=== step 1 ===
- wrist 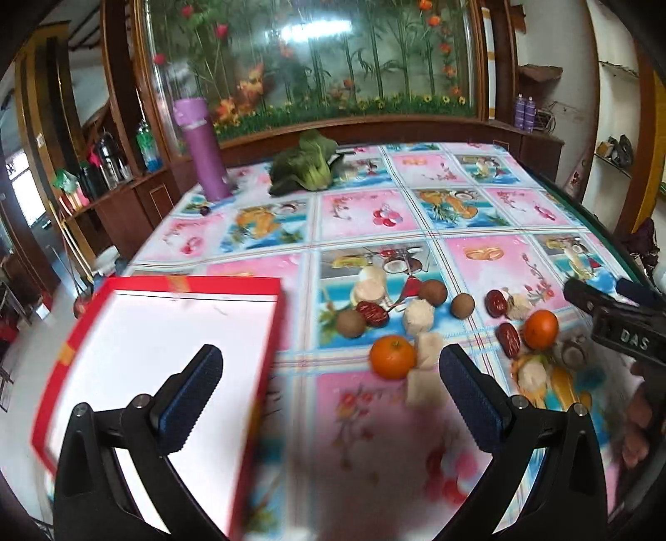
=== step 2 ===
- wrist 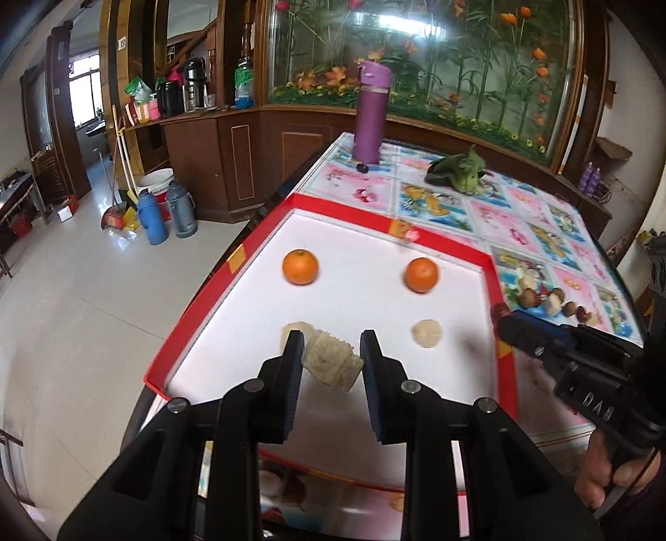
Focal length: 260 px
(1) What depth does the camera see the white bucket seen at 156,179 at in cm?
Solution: 134.8 cm
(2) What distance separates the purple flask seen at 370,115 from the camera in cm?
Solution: 43.3 cm
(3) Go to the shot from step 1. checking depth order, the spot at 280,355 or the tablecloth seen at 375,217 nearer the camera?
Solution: the spot at 280,355
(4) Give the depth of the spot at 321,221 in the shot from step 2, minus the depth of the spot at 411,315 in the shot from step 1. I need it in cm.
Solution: 12.0 cm
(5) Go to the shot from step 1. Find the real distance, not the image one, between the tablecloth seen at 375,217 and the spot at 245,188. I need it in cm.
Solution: 29.4 cm
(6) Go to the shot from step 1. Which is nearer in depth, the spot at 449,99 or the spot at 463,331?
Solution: the spot at 463,331
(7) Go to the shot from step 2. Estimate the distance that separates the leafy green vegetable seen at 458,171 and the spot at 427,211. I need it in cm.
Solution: 14.0 cm
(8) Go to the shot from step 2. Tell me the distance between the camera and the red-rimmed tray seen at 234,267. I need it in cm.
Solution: 21.6 cm
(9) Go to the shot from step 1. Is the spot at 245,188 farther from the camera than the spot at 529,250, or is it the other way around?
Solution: the spot at 245,188
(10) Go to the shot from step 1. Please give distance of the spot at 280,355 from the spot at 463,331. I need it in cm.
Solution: 15.4 cm
